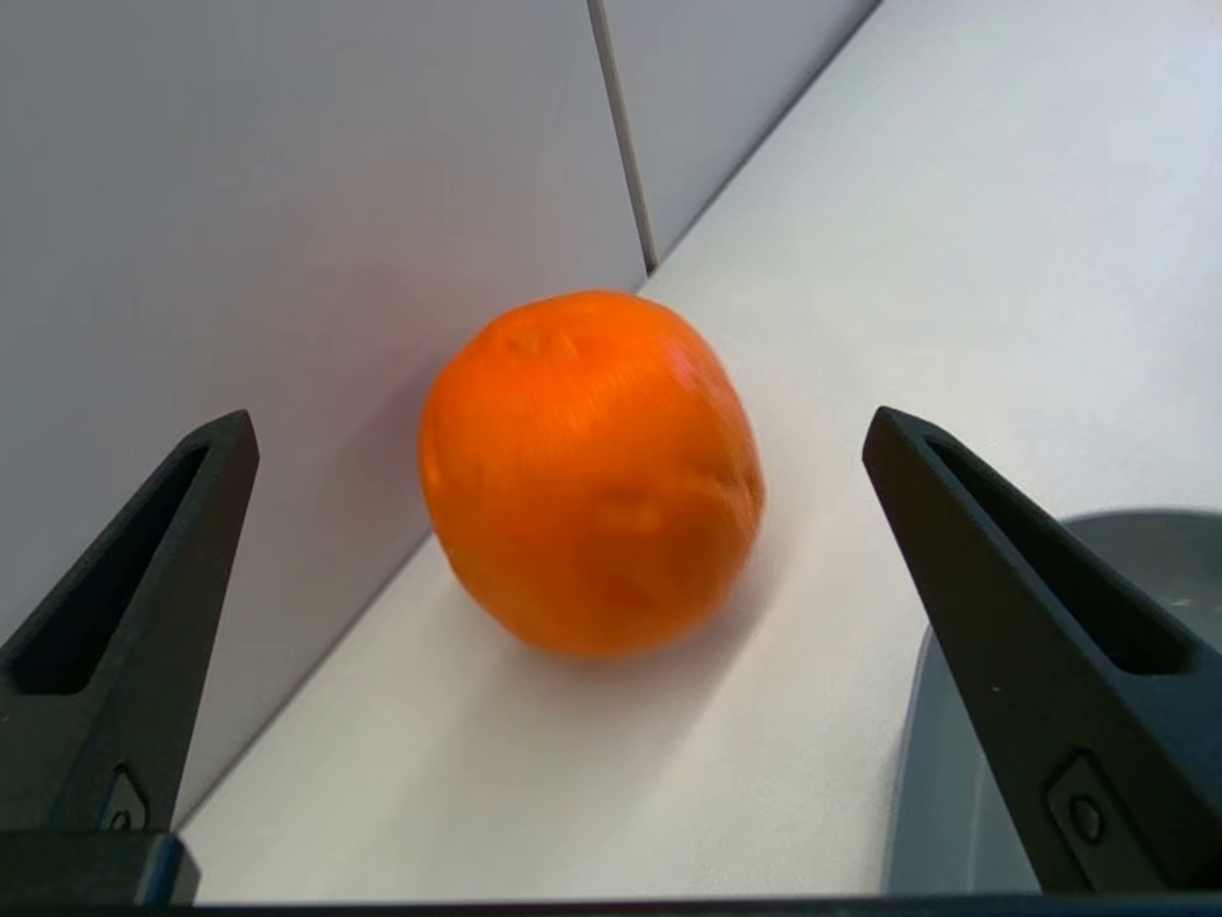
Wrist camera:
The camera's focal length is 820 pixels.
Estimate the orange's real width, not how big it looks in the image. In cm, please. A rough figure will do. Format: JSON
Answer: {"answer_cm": 7}
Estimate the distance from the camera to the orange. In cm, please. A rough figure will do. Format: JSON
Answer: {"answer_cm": 15}
